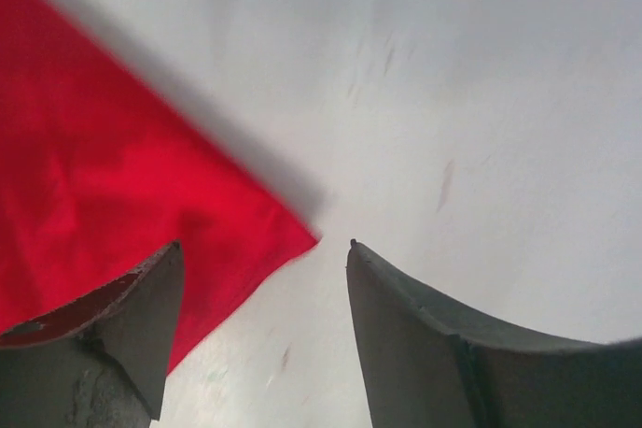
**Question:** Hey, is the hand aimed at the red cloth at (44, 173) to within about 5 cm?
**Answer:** no

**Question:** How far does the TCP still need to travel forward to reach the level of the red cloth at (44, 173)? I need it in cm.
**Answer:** 5.0 cm

